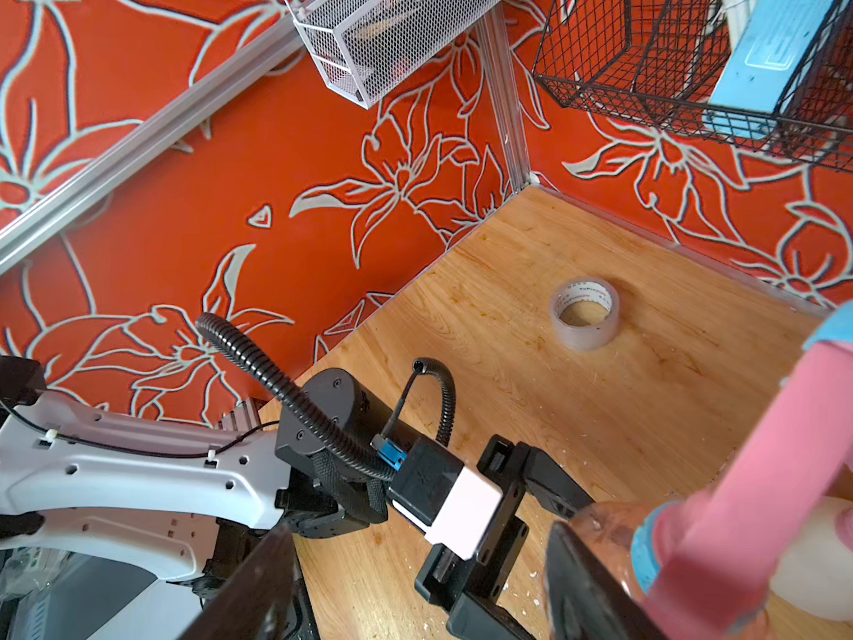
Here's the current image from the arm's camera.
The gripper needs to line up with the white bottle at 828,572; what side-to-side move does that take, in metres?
right: 0.293
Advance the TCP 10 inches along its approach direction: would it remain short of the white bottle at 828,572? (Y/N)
N
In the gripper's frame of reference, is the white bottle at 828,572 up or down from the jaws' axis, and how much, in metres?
down: 0.181
